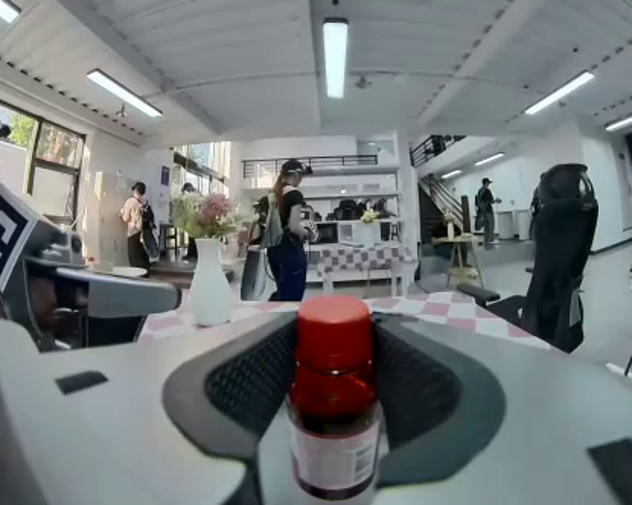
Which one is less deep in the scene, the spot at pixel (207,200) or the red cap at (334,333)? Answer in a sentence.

The red cap at (334,333) sits closer.

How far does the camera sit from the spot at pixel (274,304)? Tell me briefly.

Looks like 68.4cm.

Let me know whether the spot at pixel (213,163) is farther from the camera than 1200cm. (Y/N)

N.

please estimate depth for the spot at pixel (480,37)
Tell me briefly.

140.4cm.

